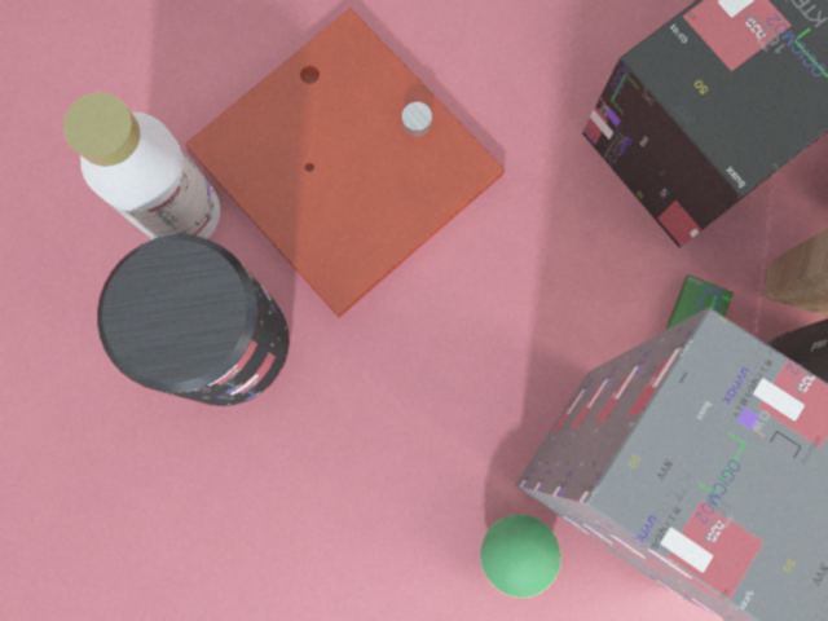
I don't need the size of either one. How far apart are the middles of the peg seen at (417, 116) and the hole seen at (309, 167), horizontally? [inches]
3 in

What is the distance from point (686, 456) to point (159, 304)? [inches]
9 in

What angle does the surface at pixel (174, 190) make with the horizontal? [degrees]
90°

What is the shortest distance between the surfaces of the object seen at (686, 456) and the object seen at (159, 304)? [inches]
6 in

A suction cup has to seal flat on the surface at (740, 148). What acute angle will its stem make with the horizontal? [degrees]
90°

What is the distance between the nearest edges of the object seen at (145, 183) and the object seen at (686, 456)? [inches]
9 in

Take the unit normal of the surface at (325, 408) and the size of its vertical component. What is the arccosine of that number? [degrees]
0°

